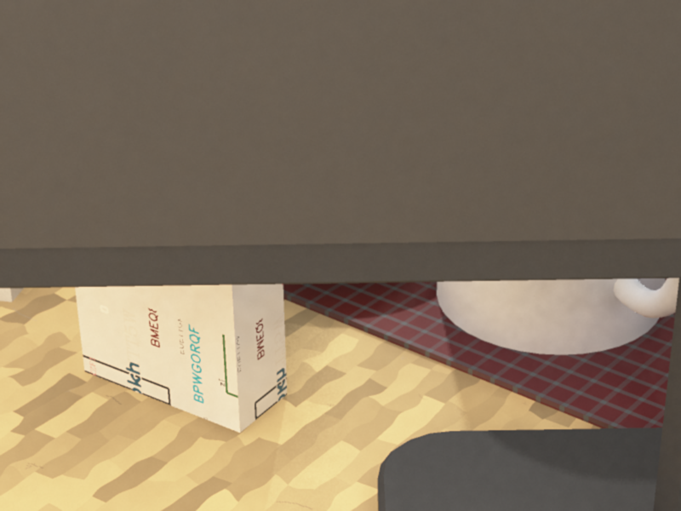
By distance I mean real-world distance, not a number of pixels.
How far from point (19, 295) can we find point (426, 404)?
18.2cm

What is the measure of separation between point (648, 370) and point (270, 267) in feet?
0.724

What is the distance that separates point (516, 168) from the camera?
1.139ft

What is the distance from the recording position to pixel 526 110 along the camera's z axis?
34.0cm

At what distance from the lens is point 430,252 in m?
0.359

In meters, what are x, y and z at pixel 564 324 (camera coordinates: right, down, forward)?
(0.083, 0.026, 0.538)

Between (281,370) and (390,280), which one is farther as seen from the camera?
(281,370)

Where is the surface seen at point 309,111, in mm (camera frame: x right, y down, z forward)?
(-7, -34, 340)

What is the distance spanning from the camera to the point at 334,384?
53.4 centimetres

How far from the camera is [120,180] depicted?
1.142ft

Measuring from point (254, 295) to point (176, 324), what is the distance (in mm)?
31

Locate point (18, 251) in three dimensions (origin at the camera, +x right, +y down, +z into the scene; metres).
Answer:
(-0.079, -0.001, 0.358)

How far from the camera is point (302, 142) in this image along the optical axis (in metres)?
0.344

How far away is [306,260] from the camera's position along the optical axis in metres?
0.359

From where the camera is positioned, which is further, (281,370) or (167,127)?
(281,370)

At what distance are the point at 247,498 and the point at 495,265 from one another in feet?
0.506

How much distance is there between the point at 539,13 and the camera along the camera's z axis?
32.9 cm

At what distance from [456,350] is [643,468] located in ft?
0.330

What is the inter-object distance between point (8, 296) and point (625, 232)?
31.0 centimetres

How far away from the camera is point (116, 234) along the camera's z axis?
1.165ft
